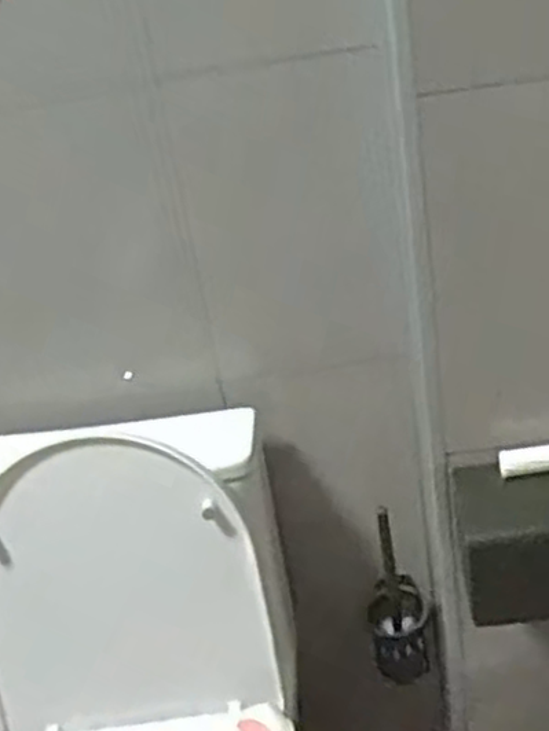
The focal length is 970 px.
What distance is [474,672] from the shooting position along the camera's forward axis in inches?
48.95

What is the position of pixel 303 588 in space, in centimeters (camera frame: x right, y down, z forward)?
(4.7, 35.4, 154.6)

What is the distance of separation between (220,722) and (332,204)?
28.72 inches

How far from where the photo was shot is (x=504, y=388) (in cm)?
101.8

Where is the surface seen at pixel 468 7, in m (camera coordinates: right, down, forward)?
(0.169, -0.312, 0.822)

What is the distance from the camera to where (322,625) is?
1.568 meters

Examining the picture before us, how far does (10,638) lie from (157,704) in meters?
0.199

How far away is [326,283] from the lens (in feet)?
4.772

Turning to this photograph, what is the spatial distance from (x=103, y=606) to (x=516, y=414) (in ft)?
1.904

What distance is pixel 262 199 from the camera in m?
1.386

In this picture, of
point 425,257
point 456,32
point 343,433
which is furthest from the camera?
point 343,433

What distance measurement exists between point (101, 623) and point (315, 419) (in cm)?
44.4

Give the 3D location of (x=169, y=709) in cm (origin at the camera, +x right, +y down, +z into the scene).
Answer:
(-12.6, 42.1, 120.9)

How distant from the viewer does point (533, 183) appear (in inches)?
36.26

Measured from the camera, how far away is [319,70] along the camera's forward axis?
4.511 feet

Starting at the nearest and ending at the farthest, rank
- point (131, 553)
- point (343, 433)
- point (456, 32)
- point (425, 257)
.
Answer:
point (456, 32)
point (425, 257)
point (131, 553)
point (343, 433)

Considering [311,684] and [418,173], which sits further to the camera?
[311,684]

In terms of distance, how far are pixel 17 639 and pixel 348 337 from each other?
2.075 ft

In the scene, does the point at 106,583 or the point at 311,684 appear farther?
the point at 311,684

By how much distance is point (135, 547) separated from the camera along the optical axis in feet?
4.061

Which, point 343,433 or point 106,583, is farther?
point 343,433

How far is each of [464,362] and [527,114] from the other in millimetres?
263

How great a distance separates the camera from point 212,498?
1157 mm
